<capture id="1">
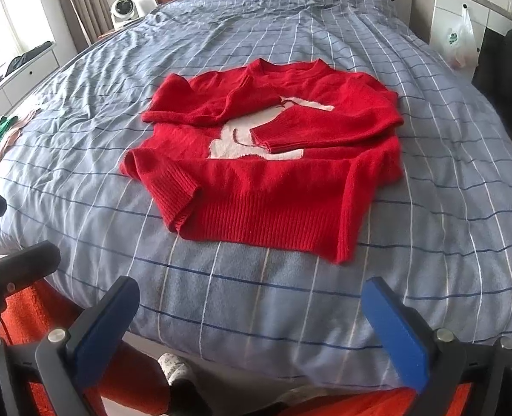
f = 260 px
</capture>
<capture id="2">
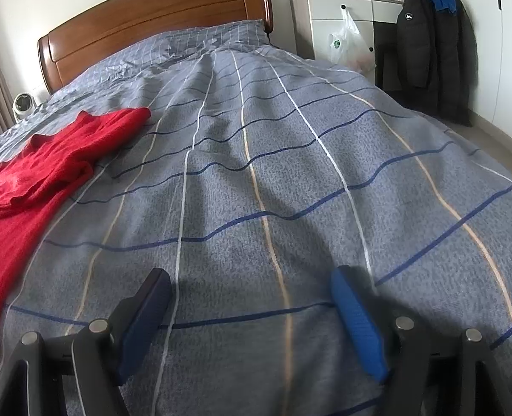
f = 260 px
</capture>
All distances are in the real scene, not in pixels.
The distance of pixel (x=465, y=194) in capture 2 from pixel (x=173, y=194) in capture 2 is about 16.4 centimeters.
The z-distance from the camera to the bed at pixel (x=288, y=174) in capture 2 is 14.5 centimeters.
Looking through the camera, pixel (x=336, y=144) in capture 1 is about 31.6 centimeters away.
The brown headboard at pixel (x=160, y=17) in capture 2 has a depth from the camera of 132.5 centimeters.
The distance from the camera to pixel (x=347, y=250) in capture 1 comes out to 22.7 centimeters.
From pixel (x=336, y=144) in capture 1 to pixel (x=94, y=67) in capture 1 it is 86.9 centimeters.
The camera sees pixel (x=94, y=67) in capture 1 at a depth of 69.2 centimeters.
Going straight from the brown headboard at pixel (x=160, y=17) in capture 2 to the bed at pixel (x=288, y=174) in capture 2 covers 184.4 centimeters.
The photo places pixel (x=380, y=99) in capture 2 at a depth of 19.1 centimeters.
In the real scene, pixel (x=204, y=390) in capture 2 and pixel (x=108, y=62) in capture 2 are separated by 169.9 centimeters, point to point.
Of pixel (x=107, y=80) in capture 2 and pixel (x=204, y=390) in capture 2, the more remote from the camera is pixel (x=107, y=80) in capture 2.
